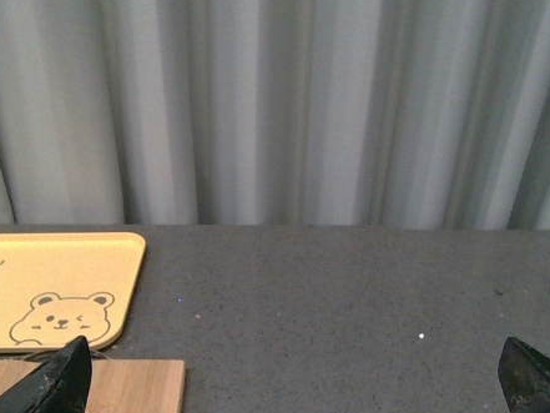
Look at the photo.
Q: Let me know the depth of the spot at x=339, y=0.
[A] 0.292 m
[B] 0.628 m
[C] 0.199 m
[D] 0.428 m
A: B
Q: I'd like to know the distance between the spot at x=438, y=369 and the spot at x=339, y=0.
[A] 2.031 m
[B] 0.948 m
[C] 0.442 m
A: C
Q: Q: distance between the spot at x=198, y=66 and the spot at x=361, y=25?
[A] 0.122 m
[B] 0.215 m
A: B
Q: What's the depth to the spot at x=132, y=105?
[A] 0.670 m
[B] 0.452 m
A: A
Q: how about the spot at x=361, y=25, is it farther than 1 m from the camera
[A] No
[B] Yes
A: A
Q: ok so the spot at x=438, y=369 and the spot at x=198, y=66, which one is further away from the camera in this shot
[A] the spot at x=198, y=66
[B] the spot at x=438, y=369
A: A
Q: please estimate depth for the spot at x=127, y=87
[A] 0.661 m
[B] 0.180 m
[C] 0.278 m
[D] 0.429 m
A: A
